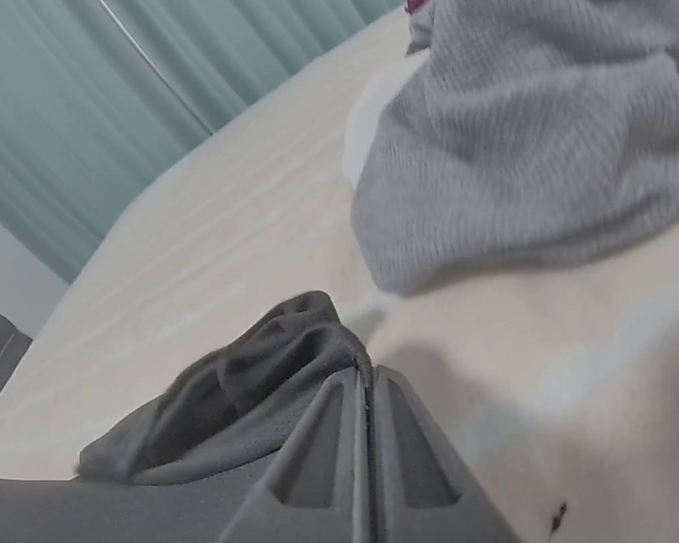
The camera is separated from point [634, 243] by 98 millimetres.
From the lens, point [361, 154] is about 212 millimetres away.
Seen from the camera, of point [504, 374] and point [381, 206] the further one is point [381, 206].
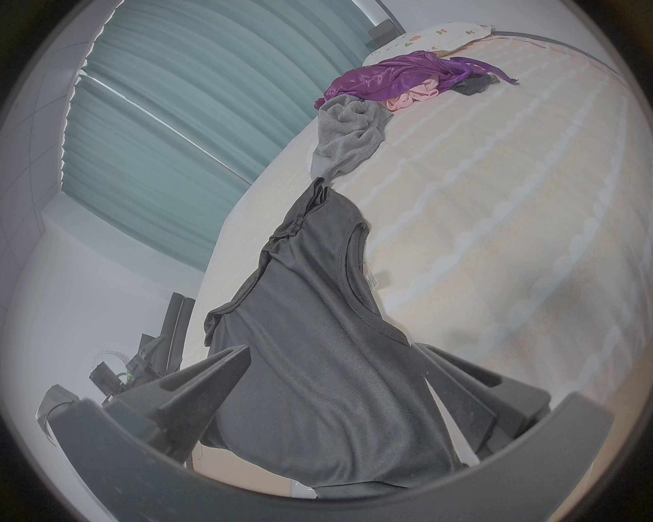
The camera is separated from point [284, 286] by 298 millimetres.
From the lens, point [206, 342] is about 405 millimetres away.
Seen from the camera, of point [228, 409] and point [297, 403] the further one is point [228, 409].
